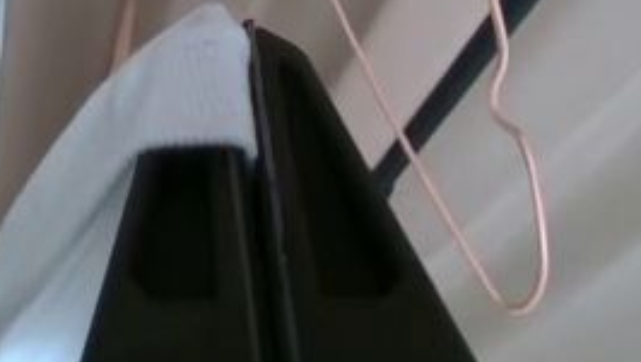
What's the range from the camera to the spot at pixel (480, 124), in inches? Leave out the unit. 35.9
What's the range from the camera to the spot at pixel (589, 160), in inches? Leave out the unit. 36.0
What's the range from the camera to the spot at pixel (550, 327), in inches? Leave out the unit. 45.0
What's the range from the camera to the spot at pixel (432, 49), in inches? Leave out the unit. 31.3
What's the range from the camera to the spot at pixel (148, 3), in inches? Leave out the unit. 32.4
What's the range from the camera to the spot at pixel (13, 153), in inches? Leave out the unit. 41.0
